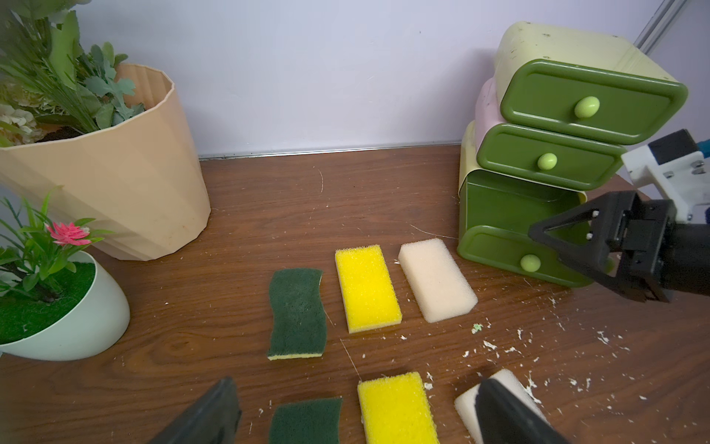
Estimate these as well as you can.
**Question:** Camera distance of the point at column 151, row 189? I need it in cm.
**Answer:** The point at column 151, row 189 sits about 28.8 centimeters away.

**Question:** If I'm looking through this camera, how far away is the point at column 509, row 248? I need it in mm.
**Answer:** It's roughly 341 millimeters from the lens.

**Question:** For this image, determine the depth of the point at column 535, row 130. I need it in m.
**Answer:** The depth is 0.364 meters.

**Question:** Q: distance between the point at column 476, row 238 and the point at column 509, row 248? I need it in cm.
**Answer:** ~4.3 centimeters

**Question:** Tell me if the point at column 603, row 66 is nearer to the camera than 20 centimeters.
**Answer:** no

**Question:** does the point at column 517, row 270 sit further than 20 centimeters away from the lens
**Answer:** yes

